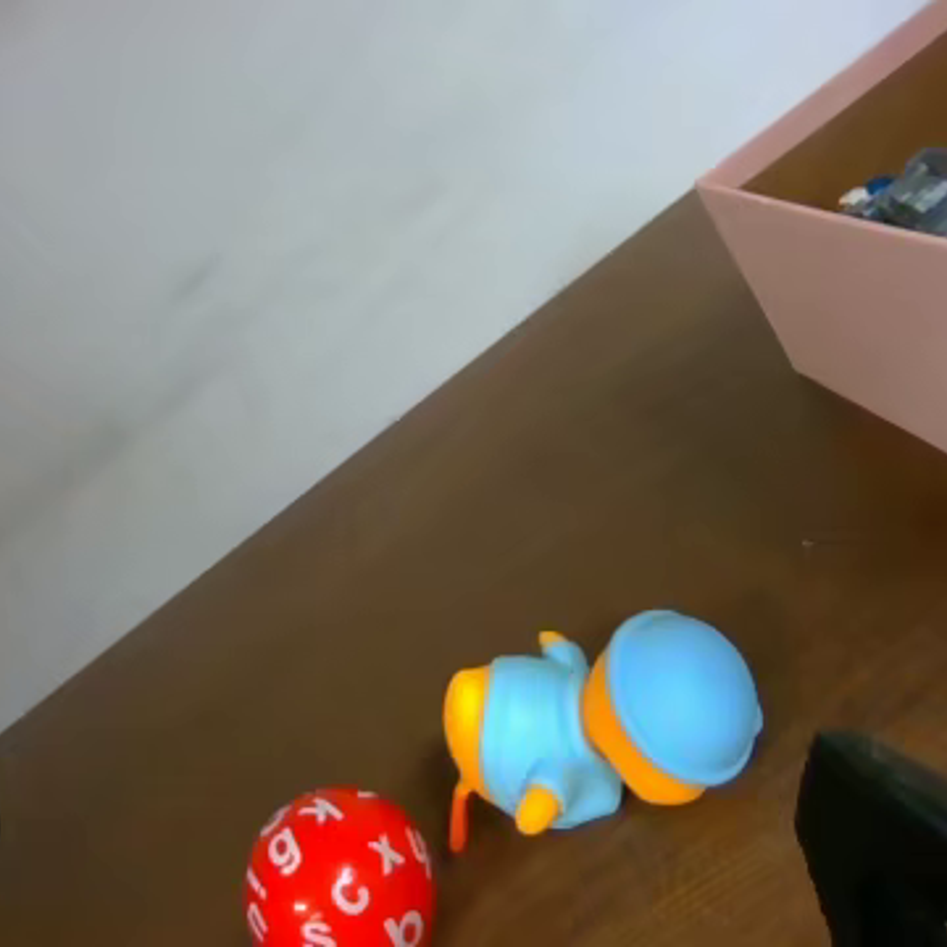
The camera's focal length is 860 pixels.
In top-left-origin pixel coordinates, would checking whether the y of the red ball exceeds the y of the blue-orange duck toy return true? Yes.
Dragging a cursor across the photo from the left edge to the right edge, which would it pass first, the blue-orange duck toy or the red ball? The red ball.
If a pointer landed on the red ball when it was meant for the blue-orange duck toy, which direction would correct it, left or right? Right.
